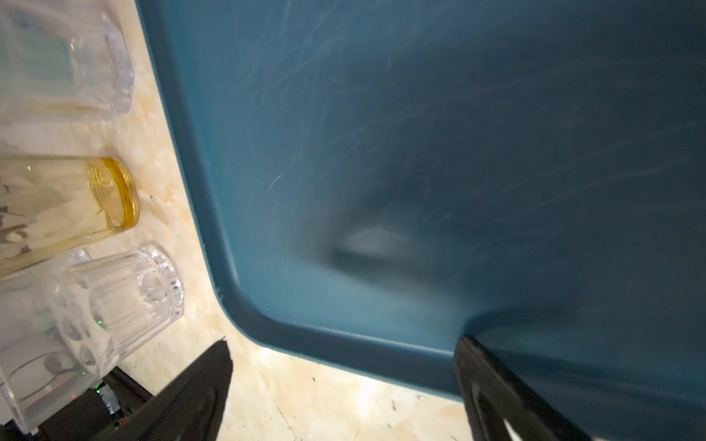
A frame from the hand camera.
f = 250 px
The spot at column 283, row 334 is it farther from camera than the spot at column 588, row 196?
Yes

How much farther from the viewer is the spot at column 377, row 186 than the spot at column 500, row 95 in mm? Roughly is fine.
25 millimetres

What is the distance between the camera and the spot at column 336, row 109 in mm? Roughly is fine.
99 millimetres

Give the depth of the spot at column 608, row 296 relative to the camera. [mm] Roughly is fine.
74 millimetres

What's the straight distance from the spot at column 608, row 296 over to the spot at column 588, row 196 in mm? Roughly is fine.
30 millimetres

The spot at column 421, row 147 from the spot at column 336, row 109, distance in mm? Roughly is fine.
36 millimetres

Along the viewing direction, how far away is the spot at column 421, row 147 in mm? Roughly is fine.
88 millimetres

